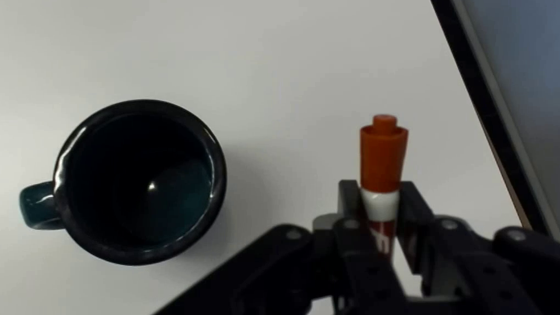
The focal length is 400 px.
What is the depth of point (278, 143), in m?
0.367
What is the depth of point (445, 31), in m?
1.290
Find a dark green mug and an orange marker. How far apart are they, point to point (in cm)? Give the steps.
Dark green mug: at (170, 199), depth ≈ 33.4 cm
Orange marker: at (384, 161), depth ≈ 14.8 cm
Offset across the image ≈ 14.2 cm
Depth offset = 33.4 − 14.8 = 18.6 cm
Straight-line distance = √(offset across the image² + depth offset²) = √(14.2² + 18.6²) = 23.4 cm
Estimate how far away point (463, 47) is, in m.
1.290
